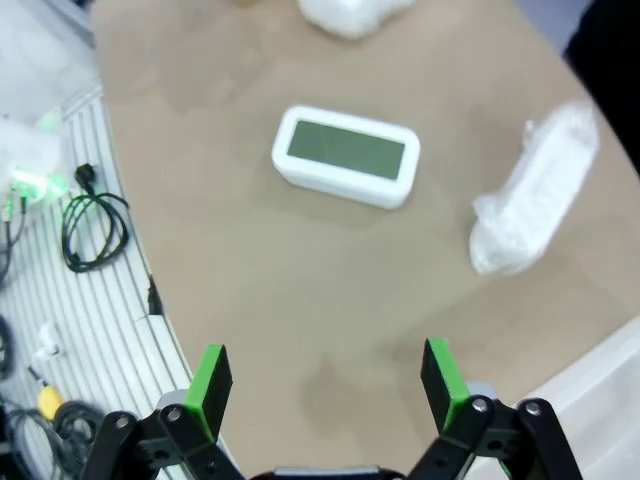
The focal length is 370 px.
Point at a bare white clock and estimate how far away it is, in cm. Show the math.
Position in the image: (347, 155)
Edge pixels: (276, 137), (415, 172)
Apparent size = √((415 - 276)² + (172 - 137)²) = 143 px
True size ≈ 13.8 cm
Depth = focal length · true size / apparent size = 370 · 13.8 / 143 = 35.7 cm
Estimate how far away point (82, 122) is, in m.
0.606
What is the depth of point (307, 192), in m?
0.381
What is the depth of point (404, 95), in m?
0.385
